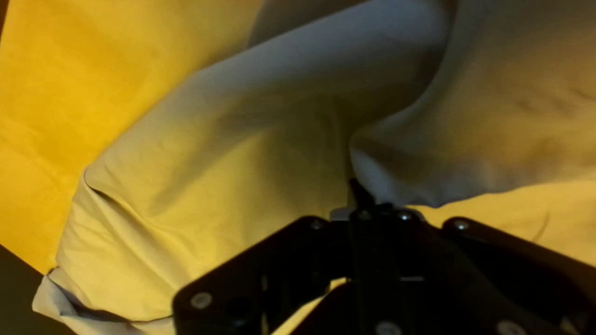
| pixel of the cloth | (302, 60) |
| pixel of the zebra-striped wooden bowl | No zebra-striped wooden bowl in this image |
